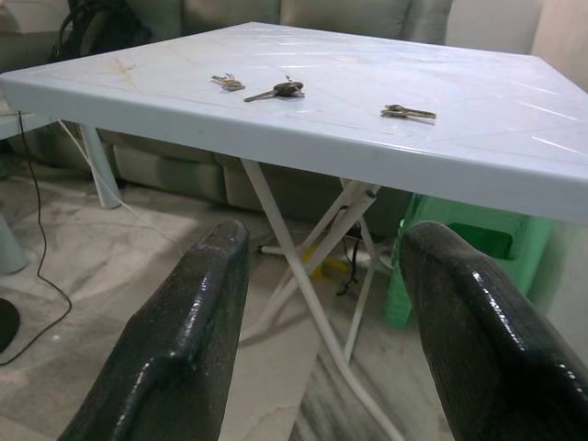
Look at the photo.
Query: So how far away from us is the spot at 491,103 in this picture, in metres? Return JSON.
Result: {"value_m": 0.459}
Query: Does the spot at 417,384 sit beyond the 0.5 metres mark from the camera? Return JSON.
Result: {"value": true}
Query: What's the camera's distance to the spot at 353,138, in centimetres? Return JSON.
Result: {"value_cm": 34.1}
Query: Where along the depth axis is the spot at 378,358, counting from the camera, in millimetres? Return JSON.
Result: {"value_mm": 959}
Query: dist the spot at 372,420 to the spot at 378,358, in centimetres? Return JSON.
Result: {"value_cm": 16.3}
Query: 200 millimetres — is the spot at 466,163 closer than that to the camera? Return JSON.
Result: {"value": false}
